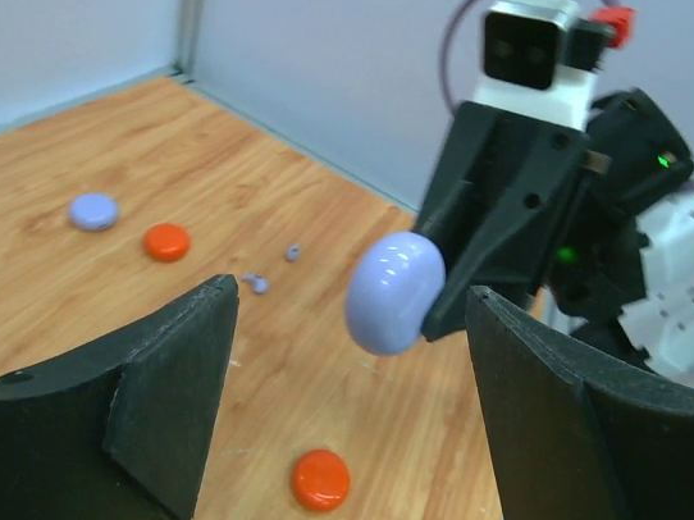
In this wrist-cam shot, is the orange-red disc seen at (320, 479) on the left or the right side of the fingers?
left
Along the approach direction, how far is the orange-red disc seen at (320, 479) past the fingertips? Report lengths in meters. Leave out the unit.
0.02
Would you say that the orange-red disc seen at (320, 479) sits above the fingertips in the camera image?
no
